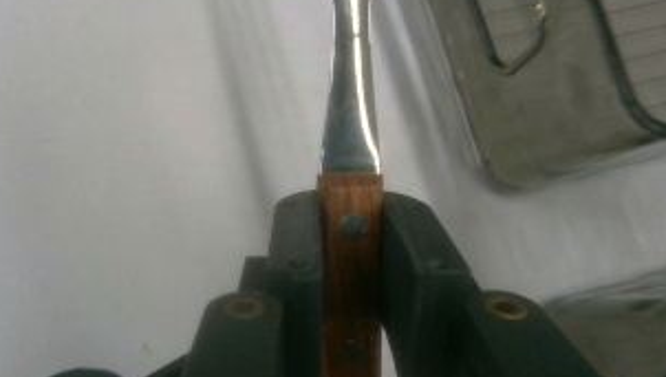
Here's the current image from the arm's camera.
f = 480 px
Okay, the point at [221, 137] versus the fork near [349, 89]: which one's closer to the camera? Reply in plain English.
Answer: In the depth comparison of the point at [221, 137] and the fork near [349, 89], the closer one is the fork near [349, 89].
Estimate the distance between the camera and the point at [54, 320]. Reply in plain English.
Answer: The photo places the point at [54, 320] at a depth of 15.3 centimetres.
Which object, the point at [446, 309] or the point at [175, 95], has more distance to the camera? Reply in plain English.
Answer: Of the point at [446, 309] and the point at [175, 95], the one sitting further away is the point at [175, 95].
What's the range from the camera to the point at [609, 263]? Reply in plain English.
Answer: Judging by eye, the point at [609, 263] is 18.0 centimetres from the camera.
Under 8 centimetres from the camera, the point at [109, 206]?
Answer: no
